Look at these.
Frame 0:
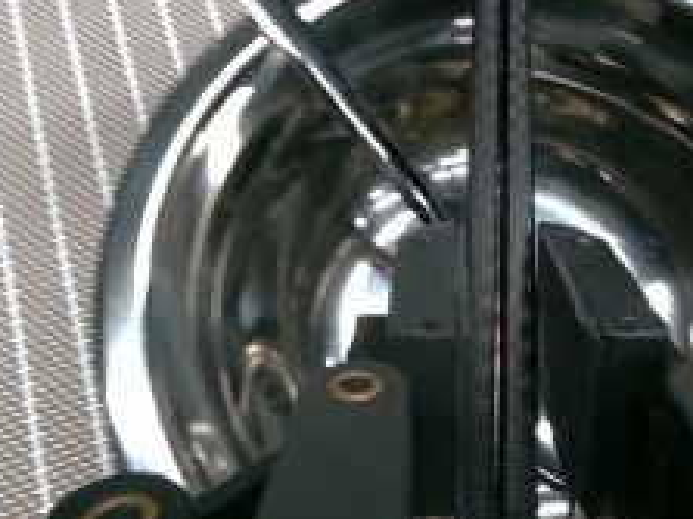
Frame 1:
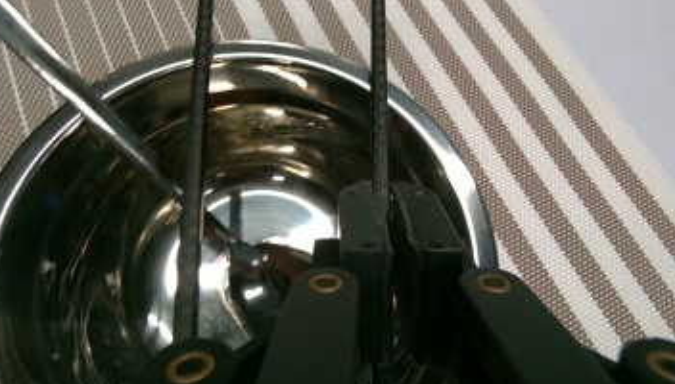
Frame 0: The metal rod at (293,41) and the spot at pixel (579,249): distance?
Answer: 6.6 cm
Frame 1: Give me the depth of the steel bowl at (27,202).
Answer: 11.1 cm
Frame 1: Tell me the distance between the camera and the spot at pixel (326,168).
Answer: 15.7 cm
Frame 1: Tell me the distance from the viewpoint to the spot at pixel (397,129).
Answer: 13.1 cm
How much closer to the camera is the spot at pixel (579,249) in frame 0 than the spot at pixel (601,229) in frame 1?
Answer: 9.2 cm
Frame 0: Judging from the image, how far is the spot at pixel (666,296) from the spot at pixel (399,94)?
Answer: 7.4 cm
